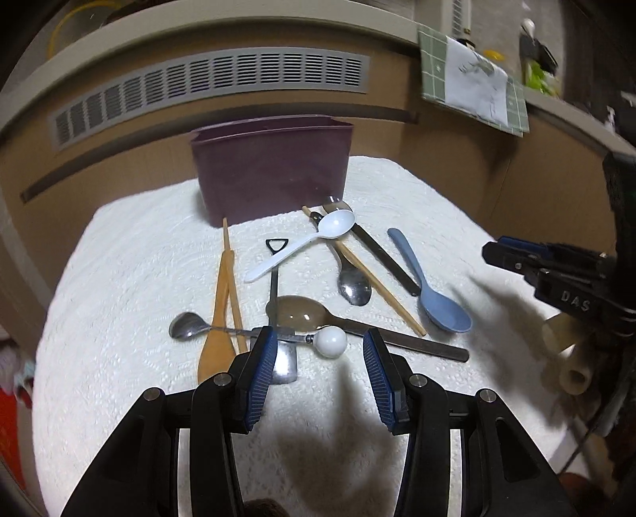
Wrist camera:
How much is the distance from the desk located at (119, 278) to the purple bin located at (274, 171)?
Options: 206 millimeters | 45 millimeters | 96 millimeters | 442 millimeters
206 millimeters
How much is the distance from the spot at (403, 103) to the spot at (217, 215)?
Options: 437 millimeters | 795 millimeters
437 millimeters
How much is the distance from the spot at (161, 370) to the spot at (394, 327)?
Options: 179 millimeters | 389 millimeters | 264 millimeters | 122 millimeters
179 millimeters
